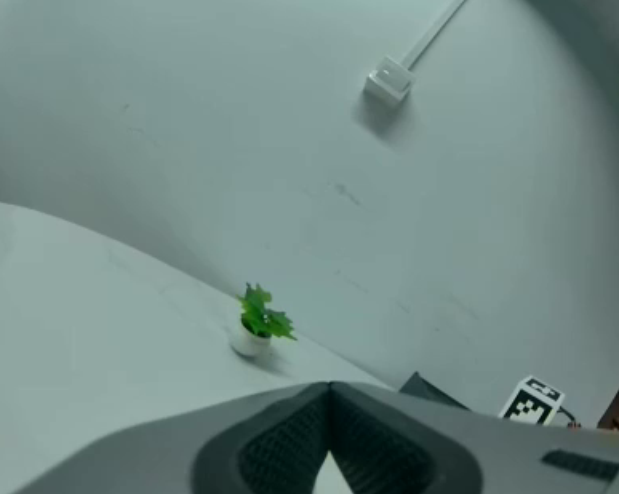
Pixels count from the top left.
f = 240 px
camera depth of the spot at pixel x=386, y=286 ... 52.2 cm
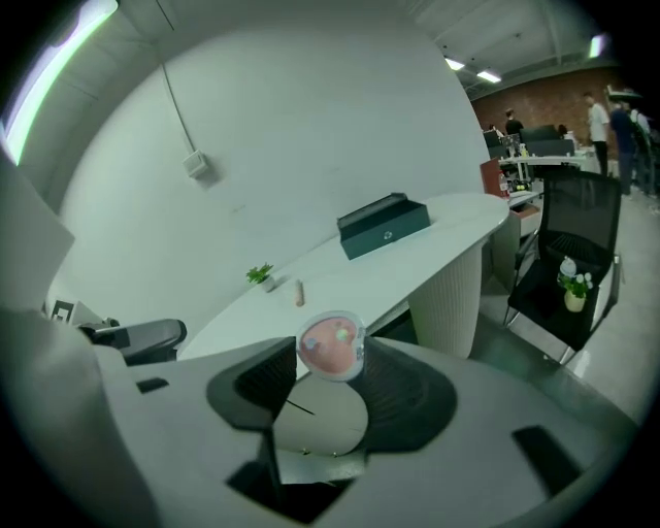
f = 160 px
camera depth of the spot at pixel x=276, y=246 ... 66.3 cm
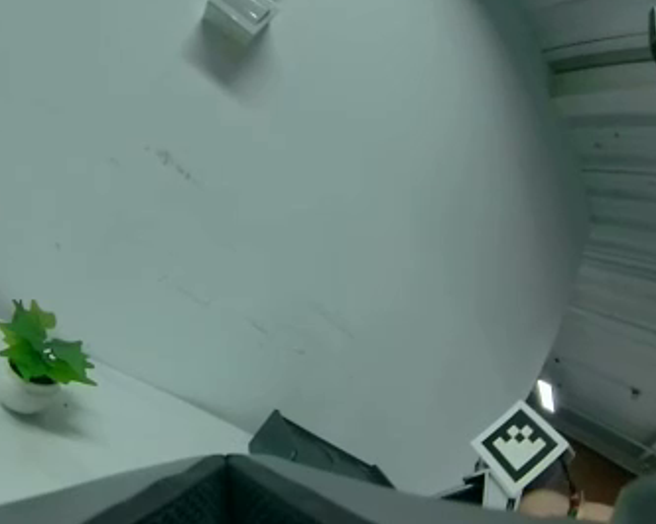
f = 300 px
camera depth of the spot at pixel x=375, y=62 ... 59.0 cm
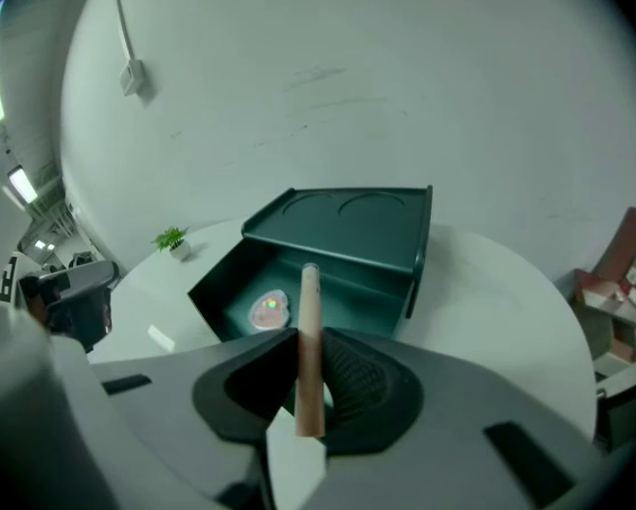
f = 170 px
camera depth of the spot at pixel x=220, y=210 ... 49.6 cm
